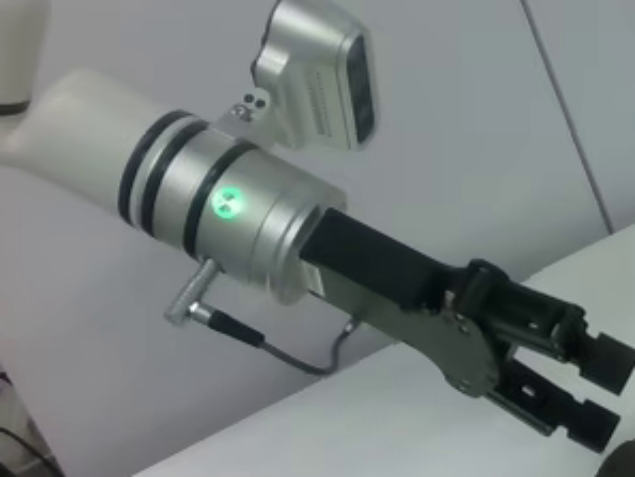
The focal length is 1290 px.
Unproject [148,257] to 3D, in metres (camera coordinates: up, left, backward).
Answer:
(-0.013, 0.108, -0.861)

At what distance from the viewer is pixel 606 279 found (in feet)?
2.649

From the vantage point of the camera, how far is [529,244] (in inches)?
35.46

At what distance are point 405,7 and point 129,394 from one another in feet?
1.032

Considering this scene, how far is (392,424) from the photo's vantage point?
0.755 meters

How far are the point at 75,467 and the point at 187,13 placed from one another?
1.025ft

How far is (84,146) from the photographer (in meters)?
0.546

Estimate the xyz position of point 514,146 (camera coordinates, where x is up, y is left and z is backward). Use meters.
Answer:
(0.063, -0.134, -0.877)

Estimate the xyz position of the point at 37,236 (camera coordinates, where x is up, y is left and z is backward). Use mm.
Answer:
(1, 174, -846)

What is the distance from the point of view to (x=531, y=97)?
86.7 cm

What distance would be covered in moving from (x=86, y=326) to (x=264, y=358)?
0.118 m

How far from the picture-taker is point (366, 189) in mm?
872

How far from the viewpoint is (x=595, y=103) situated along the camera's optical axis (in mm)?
875

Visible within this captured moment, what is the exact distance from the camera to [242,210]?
20.67 inches

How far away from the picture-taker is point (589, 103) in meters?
0.874

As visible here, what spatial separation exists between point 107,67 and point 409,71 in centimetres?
19.0

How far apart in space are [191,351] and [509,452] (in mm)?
292

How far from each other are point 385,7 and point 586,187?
192 mm
